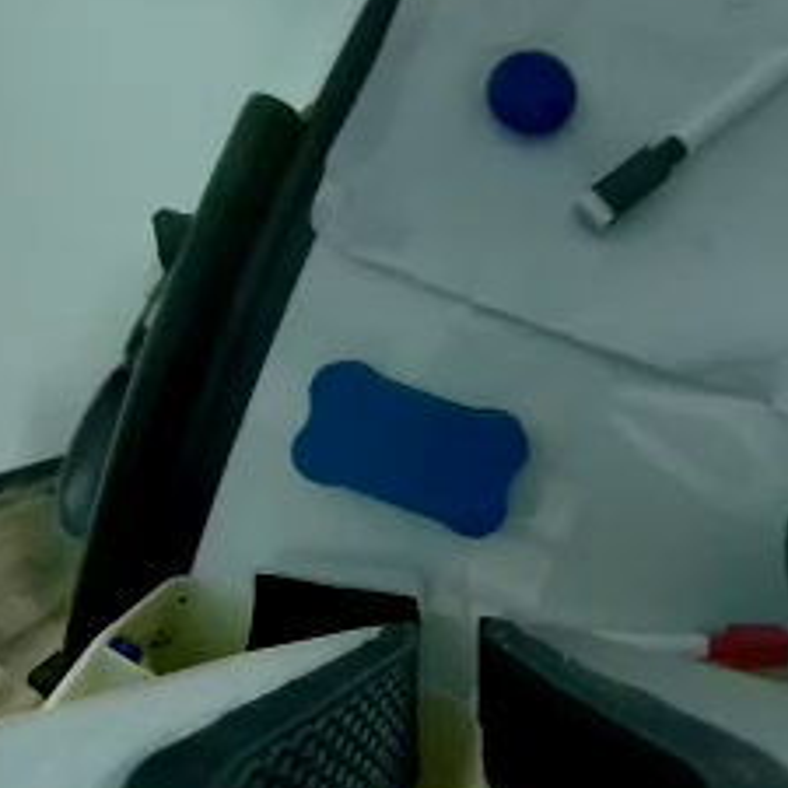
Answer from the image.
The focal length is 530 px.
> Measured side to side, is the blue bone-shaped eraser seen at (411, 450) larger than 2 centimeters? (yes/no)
yes
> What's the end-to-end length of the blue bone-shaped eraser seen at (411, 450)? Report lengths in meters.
~0.068 meters
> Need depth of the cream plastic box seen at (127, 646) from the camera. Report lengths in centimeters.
~13.9 centimeters
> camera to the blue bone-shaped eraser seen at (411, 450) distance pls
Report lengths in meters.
~0.163 meters
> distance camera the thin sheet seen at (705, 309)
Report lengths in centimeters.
~16.2 centimeters
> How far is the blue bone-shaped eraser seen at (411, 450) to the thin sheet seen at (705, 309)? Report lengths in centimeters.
~10.6 centimeters
